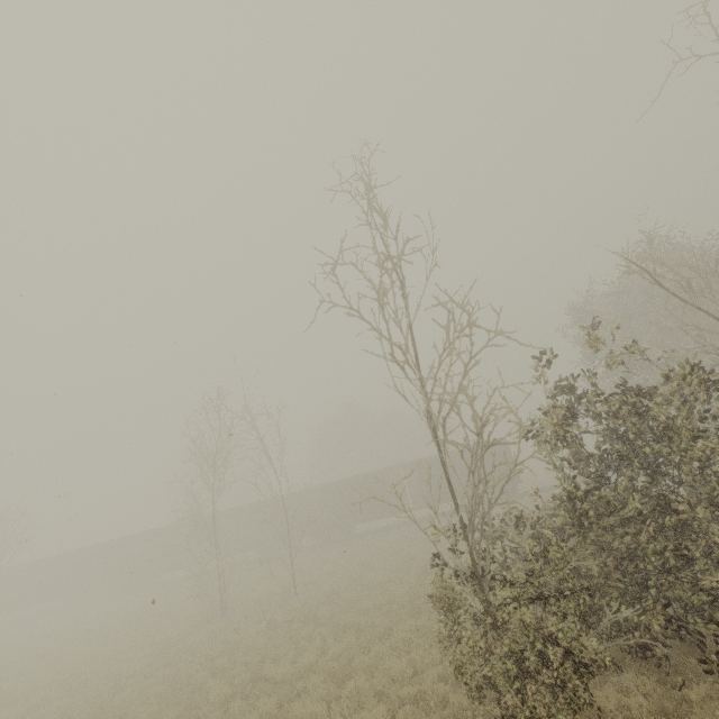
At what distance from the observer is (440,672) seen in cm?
923

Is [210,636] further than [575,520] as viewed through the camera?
Yes

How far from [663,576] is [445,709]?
18.4 feet

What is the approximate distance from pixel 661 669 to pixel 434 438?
7.17 m

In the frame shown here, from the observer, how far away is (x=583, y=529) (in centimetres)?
768

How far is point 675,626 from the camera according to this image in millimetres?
7062

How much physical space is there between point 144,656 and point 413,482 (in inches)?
899

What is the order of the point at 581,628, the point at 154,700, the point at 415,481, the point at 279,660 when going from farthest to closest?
the point at 415,481
the point at 279,660
the point at 154,700
the point at 581,628

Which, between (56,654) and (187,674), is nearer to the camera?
(187,674)

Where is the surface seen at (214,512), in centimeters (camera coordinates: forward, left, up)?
(1986, 804, -847)

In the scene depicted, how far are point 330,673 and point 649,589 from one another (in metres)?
8.73

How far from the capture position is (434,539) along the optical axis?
732 centimetres

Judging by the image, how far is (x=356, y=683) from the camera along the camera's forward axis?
9156mm

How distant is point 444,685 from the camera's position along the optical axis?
28.3ft

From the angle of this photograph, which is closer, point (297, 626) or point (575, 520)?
point (575, 520)

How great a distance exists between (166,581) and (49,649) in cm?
1355

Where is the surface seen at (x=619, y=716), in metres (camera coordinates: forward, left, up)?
(6.45, -4.67, -6.40)

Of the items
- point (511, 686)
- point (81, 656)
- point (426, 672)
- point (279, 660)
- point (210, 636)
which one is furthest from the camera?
point (81, 656)

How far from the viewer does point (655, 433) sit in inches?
275

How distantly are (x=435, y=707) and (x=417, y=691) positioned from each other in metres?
0.82

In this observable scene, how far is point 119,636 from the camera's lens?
65.5ft

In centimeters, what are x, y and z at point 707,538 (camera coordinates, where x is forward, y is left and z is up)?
(667, -645, -332)

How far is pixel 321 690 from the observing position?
31.8ft
